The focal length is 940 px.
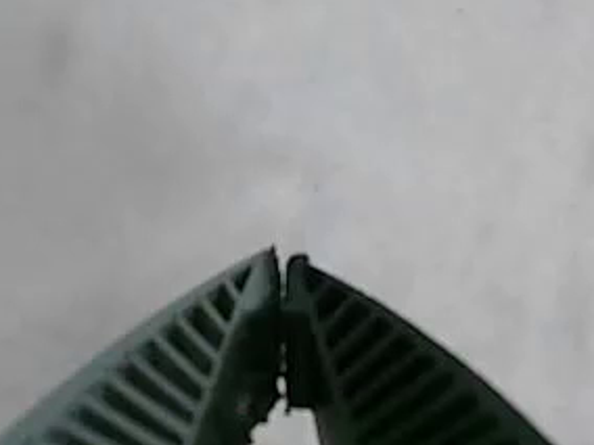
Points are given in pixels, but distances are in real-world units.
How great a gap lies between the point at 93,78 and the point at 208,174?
2.4 centimetres

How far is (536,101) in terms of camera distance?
0.152m

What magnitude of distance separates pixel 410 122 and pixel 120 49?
0.048 m

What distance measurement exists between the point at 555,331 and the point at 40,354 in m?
0.084

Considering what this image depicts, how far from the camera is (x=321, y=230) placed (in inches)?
6.09

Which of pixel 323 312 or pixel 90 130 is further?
pixel 90 130

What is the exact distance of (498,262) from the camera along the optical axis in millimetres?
156

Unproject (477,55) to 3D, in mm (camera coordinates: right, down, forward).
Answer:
(29, -27, 151)

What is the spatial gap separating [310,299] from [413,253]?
4.1cm

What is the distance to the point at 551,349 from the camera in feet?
0.518

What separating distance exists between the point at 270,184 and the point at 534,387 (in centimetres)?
5.5

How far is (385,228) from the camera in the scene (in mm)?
155

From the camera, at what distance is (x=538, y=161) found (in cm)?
15.4

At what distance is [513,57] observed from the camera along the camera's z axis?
0.151 meters

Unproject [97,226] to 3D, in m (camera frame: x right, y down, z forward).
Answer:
(-0.032, 0.001, 0.154)

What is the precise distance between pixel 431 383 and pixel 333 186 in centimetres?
5.6

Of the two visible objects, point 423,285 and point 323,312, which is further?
point 423,285

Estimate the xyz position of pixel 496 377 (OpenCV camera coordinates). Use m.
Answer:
(0.033, 0.025, 0.159)

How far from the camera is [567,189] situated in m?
0.154

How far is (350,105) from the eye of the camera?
0.498ft
